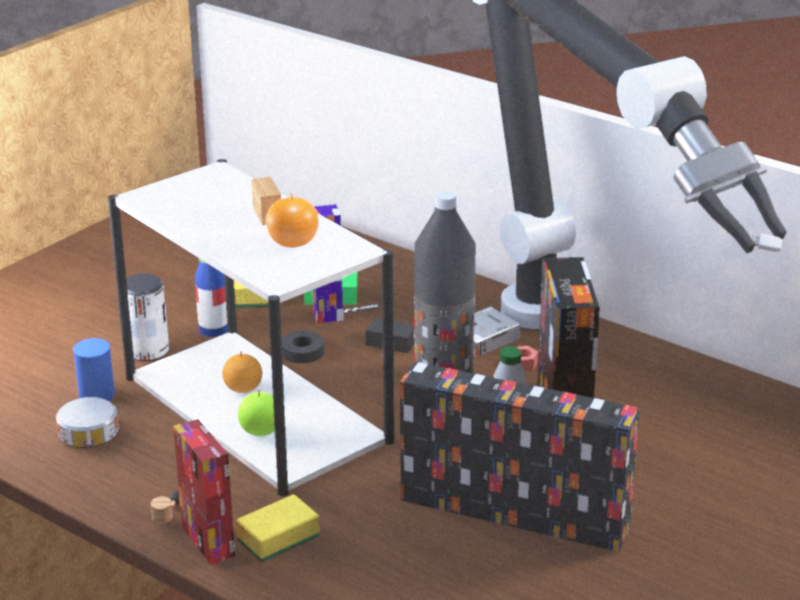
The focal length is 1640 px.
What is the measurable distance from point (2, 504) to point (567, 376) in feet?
3.908

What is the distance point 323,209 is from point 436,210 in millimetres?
287

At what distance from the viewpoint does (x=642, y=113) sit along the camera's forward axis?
7.172 feet

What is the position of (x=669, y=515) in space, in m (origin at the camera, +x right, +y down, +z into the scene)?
(0.357, 0.285, 2.170)

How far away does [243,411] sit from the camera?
228.9 centimetres

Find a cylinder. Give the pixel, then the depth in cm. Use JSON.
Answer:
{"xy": [94, 369], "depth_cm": 238.0}

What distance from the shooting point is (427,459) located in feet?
7.050

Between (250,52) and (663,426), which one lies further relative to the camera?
(250,52)

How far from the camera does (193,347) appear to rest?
8.294 ft

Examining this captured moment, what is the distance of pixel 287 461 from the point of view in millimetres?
2262

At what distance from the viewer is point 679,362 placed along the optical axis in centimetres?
250.4

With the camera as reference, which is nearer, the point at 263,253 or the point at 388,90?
the point at 263,253

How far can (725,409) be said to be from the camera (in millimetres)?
2390

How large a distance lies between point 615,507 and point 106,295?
1.015 m

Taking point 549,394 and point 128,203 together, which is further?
point 128,203

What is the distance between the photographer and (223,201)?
90.84 inches

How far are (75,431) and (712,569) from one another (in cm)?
89.1

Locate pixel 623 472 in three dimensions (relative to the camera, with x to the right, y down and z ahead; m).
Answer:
(0.278, 0.215, 2.041)
